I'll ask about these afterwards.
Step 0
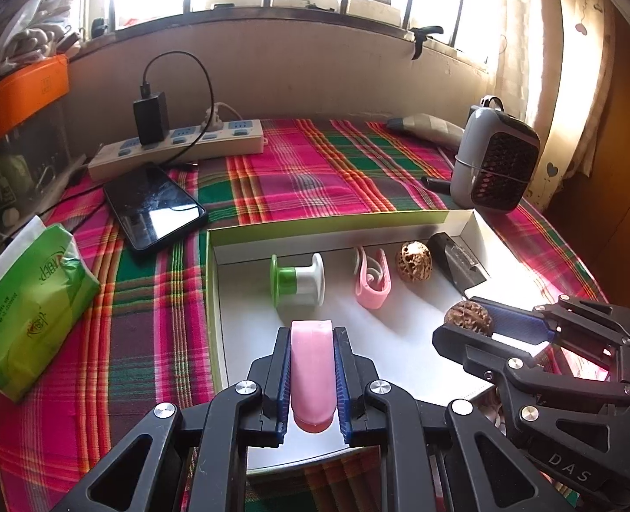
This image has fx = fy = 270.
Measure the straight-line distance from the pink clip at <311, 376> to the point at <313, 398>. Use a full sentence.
The distance from the pink clip at <311, 376> to the point at <313, 398> is 0.009m.
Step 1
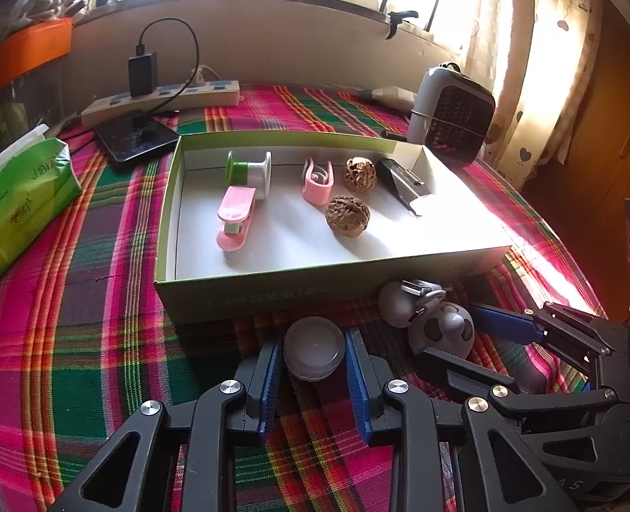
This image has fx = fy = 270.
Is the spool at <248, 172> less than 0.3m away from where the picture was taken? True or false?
True.
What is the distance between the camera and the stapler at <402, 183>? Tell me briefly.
Measured from the camera, the stapler at <402, 183> is 0.224m away.
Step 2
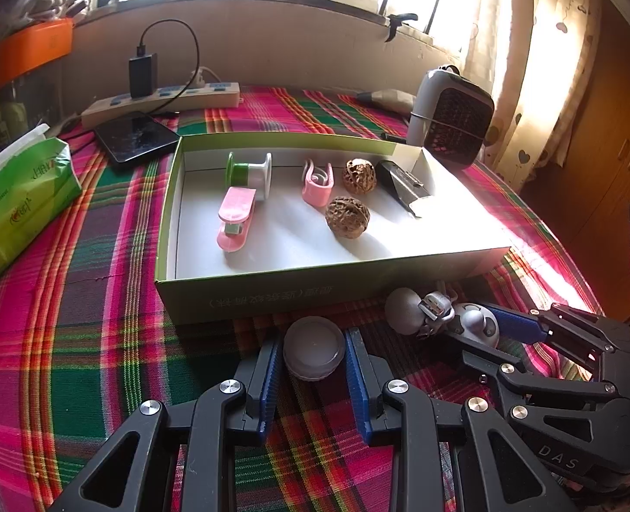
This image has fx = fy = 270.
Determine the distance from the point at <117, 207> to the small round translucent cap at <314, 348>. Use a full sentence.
A straight line from the point at <117, 207> to the small round translucent cap at <314, 348> would be 0.181m long.
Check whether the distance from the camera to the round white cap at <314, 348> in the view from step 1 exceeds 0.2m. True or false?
False.
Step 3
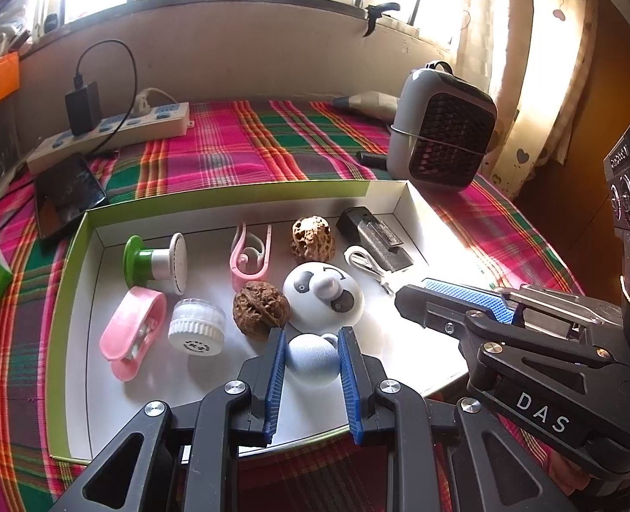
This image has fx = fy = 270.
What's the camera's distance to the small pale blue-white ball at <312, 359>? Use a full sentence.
The camera sees the small pale blue-white ball at <312, 359> at a depth of 0.104m.
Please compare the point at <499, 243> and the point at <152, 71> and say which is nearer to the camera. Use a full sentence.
In the depth comparison of the point at <499, 243> and the point at <152, 71>, the closer one is the point at <499, 243>.
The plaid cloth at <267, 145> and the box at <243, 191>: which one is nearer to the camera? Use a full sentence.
Comparing how far the plaid cloth at <267, 145> and the box at <243, 191> are from the camera, the nearer is the box.
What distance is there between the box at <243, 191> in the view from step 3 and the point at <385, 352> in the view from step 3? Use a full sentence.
The 3D distance between the box at <243, 191> in the view from step 3 and the point at <385, 352> in the view from step 3 comes to 0.131m.
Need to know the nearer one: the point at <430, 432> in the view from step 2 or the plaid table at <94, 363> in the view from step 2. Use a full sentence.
When the point at <430, 432> in the view from step 2 and the plaid table at <94, 363> in the view from step 2 are compared by distance to the camera, the closer is the point at <430, 432> in the view from step 2.
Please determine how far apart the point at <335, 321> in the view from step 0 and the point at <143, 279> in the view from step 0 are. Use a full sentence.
The vector from the point at <335, 321> in the view from step 0 to the point at <143, 279> in the view from step 0 has a length of 0.148m.
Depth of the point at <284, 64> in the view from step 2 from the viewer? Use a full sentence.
The range from the camera to the point at <284, 64> in the view from step 2 is 0.448m.
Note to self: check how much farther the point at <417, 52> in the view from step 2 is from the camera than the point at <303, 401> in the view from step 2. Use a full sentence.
The depth of the point at <417, 52> in the view from step 2 exceeds that of the point at <303, 401> in the view from step 2 by 0.374m.
